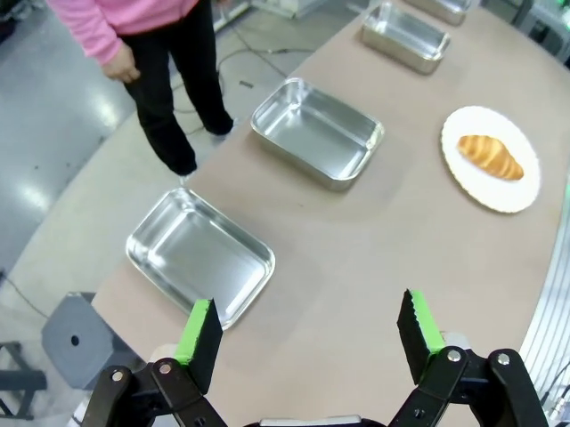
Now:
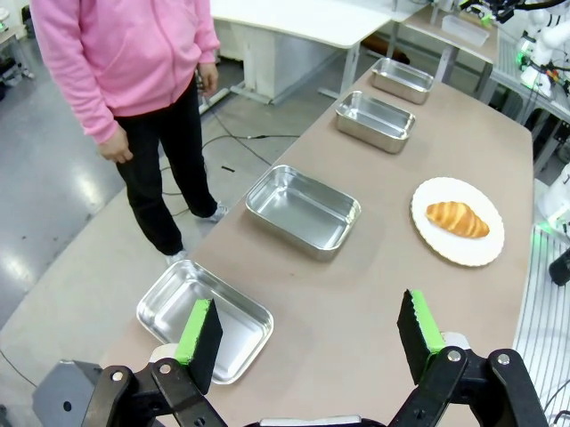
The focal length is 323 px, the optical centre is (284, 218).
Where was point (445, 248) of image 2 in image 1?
[475, 188]
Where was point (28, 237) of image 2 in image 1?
[41, 165]
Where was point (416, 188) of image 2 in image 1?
[448, 115]
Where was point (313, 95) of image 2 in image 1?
[341, 10]
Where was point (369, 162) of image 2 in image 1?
[396, 81]
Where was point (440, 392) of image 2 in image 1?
on the gripper
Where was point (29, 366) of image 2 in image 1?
[44, 296]
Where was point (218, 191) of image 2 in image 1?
[235, 108]
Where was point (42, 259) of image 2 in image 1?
[55, 186]
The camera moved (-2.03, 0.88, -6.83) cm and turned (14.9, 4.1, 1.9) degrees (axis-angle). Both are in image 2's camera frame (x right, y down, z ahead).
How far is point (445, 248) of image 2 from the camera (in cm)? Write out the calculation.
Same point in image 1: (475, 188)
Lens distortion: too large to triangulate
Depth ≈ 56.3 cm
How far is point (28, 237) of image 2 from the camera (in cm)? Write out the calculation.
Same point in image 1: (41, 165)
Lens distortion: too large to triangulate
Depth ≈ 158.3 cm
